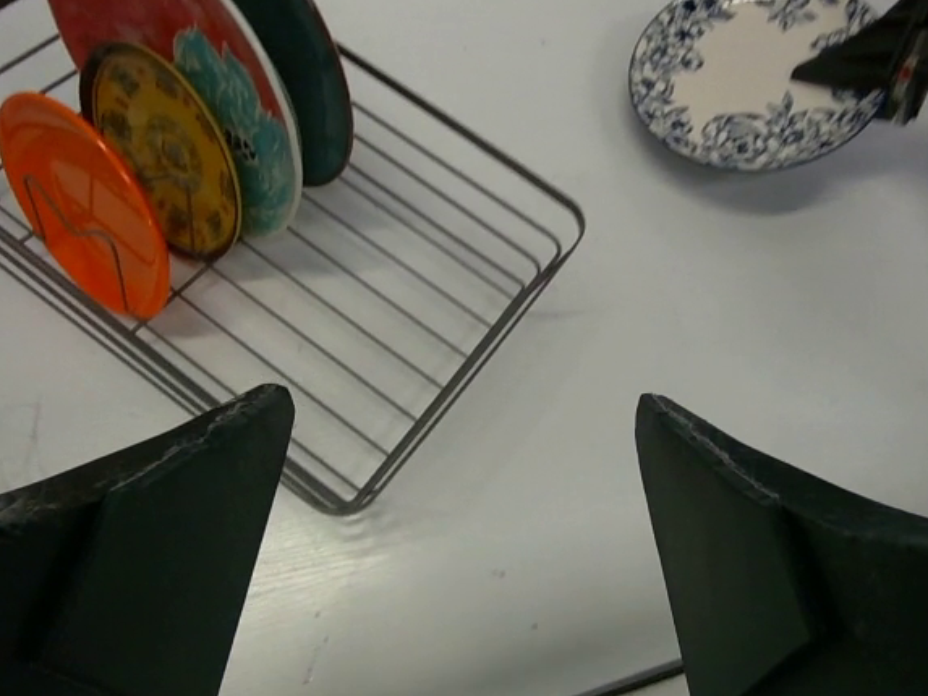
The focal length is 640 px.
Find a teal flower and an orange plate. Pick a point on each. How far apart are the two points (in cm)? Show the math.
Teal flower: pixel (256, 140), depth ≈ 39.5 cm
Orange plate: pixel (85, 204), depth ≈ 39.1 cm
Difference across the image ≈ 11.3 cm
Depth difference = 39.5 − 39.1 = 0.4 cm
Distance = √(difference across the image² + depth difference²) = √(11.3² + 0.4²) = 11.3 cm
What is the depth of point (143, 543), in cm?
8.8
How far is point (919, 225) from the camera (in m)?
0.613
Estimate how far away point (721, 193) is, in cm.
58.7
